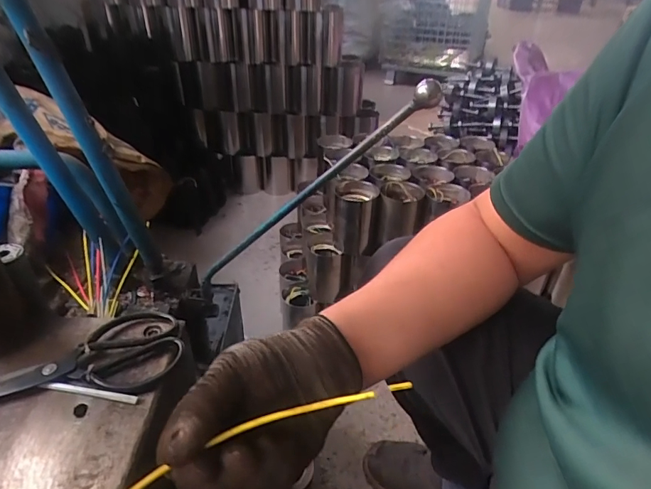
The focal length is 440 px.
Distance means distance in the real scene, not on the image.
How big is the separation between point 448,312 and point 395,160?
0.706 metres

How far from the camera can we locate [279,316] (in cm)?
116.6

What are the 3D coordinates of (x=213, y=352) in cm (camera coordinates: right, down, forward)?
(-18.4, 17.7, 71.6)

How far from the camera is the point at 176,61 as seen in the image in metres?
1.543

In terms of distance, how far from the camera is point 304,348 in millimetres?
302

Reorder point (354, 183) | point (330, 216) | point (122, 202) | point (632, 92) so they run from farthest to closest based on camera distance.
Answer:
point (330, 216), point (354, 183), point (122, 202), point (632, 92)

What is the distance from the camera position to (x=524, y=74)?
155.8cm

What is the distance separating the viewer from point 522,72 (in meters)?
1.575

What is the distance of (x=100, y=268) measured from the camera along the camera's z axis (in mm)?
611

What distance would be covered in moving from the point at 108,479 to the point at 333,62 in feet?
4.210

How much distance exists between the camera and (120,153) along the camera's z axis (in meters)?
0.986

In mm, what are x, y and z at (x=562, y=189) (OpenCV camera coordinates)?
(171, -40, 314)

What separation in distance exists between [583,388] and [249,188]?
5.449ft

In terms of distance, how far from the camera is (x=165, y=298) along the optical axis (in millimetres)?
658

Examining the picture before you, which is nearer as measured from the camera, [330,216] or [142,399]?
[142,399]

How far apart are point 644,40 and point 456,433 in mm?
421

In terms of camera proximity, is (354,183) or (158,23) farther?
(158,23)

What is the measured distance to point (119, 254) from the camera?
2.104 feet

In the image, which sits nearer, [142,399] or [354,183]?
[142,399]

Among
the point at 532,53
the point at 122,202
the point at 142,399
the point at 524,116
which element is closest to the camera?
the point at 142,399

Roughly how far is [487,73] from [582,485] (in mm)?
1673

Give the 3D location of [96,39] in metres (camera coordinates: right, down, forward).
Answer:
(-0.794, -0.710, 1.508)

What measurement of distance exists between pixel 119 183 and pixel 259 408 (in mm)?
418
